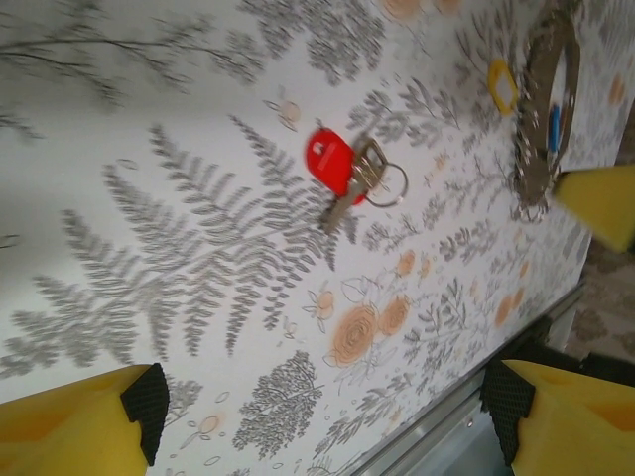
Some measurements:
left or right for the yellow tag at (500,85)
Right

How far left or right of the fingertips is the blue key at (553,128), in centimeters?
21.8 centimeters to the right

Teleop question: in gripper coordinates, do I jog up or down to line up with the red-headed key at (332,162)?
Up

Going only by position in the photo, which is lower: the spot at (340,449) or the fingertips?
The spot at (340,449)

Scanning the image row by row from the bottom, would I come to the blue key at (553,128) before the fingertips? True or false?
False

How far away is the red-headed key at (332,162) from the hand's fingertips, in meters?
0.112 meters

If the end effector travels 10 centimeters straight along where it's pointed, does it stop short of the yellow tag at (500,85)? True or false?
True

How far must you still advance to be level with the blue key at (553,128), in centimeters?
30.5 centimeters

